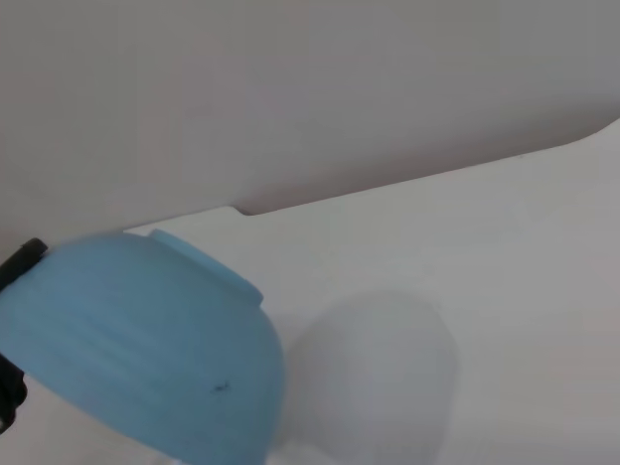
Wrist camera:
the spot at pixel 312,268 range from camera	0.475 m.
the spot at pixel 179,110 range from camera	0.513 m.
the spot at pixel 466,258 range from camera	0.383 m.
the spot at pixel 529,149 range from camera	0.448 m.
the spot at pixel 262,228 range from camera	0.560 m.
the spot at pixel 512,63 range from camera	0.391 m.
